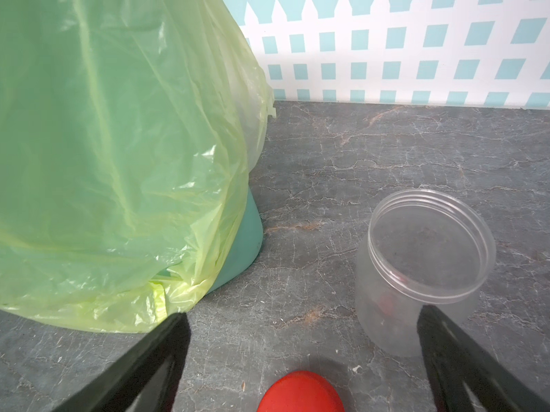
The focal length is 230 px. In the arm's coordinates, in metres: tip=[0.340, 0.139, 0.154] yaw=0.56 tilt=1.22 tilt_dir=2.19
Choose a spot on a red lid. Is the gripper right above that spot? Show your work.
Red lid: at (301, 393)
Spot straight below the gripper: (323, 379)
Error right in the picture ≈ -0.016 m
Error up in the picture ≈ -0.009 m
Picture right, in the arm's axes = (cos(yaw), sin(yaw)) = (cos(0.56), sin(0.56)) = (0.847, 0.531)
Picture up, in the arm's axes = (-sin(yaw), cos(yaw)) = (-0.531, 0.847)
Move = error right * picture right + error up * picture up = -0.016 * (0.847, 0.531) + (-0.009) * (-0.531, 0.847) = (-0.009, -0.016) m
Goal = tip + move = (0.340, 0.139) + (-0.009, -0.016) = (0.331, 0.123) m
Length of the move = sqrt((-0.009)^2 + (-0.016)^2) = 0.018 m
Lined up (within 0.02 m)? 0.018 < 0.02, so yes
